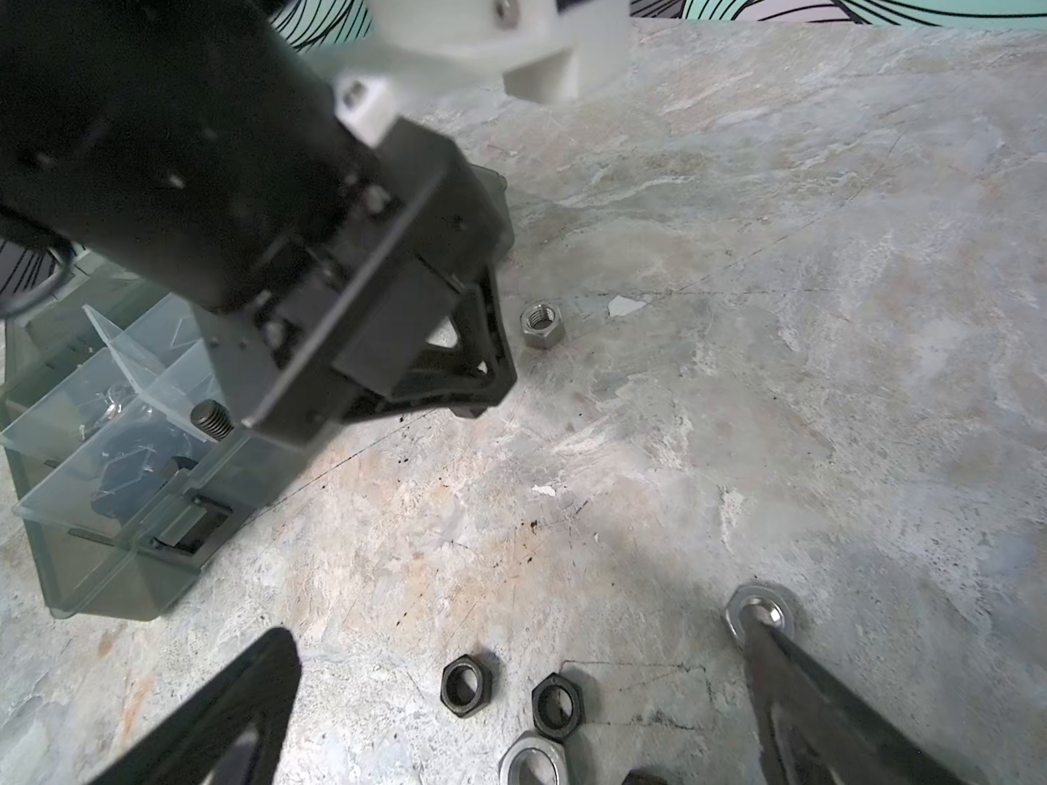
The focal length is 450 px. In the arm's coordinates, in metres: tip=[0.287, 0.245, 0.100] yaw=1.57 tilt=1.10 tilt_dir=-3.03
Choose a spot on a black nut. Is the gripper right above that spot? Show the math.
Black nut: at (558, 722)
Going straight down, the gripper lands at: (565, 685)
Error right in the image ~ -0.005 m
Error up in the image ~ -0.010 m
Image right, in the arm's axes = (cos(yaw), sin(yaw)) = (cos(1.57), sin(1.57)) = (0.001, 1.000)
Image up, in the arm's axes = (-sin(yaw), cos(yaw)) = (-1.000, 0.001)
Move = error right * image right + error up * image up = -0.005 * (0.001, 1.000) + (-0.010) * (-1.000, 0.001) = (0.010, -0.005) m
Goal = tip + move = (0.287, 0.245) + (0.010, -0.005) = (0.297, 0.240) m
Distance to move = sqrt(0.010**2 + (-0.005)**2) = 0.011 m
Lined up (within 0.02 m)? 0.011 < 0.02, so yes
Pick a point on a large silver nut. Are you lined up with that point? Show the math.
Large silver nut: at (540, 319)
Going straight down, the gripper lands at: (565, 685)
Error right in the image ~ -0.002 m
Error up in the image ~ 0.173 m
Image right, in the arm's axes = (cos(yaw), sin(yaw)) = (cos(1.57), sin(1.57)) = (0.001, 1.000)
Image up, in the arm's axes = (-sin(yaw), cos(yaw)) = (-1.000, 0.001)
Move = error right * image right + error up * image up = -0.002 * (0.001, 1.000) + 0.173 * (-1.000, 0.001) = (-0.173, -0.002) m
Goal = tip + move = (0.287, 0.245) + (-0.173, -0.002) = (0.114, 0.243) m
Distance to move = sqrt((-0.173)**2 + (-0.002)**2) = 0.173 m
Lined up (within 0.02 m)? 0.173 >= 0.02, so no
